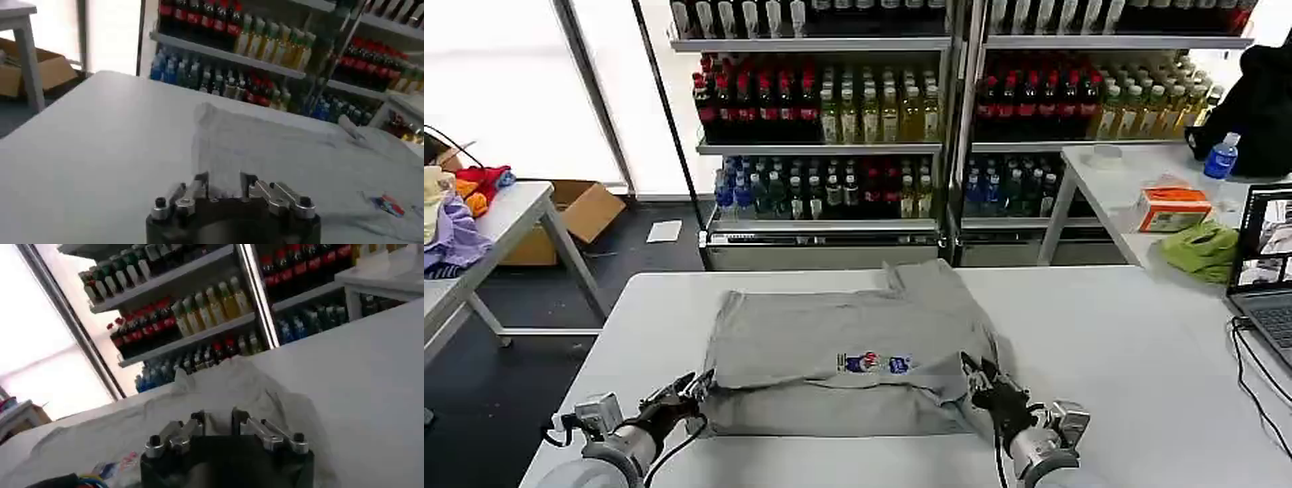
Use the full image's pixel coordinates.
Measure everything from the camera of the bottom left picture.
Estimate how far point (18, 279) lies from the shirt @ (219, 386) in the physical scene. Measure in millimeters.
About 2377 mm.
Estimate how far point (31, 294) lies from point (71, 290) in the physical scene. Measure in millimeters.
About 408 mm.
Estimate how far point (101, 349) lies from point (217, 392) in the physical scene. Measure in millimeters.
About 1985 mm.
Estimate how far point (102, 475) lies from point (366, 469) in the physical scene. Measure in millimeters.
About 337 mm.
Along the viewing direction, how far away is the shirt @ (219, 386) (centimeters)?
It's 43.8 cm away.
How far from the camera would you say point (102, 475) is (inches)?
Its depth is about 12.8 in.
